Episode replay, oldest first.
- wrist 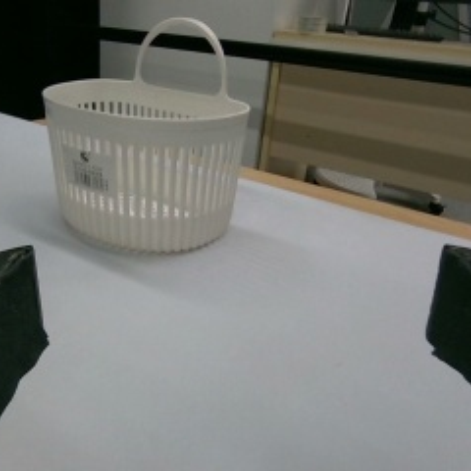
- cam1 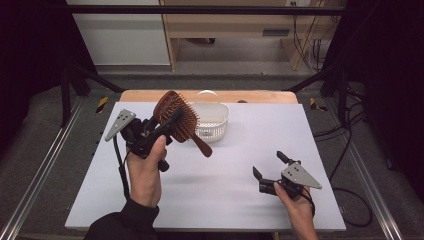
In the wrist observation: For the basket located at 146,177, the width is 14.1 centimeters.
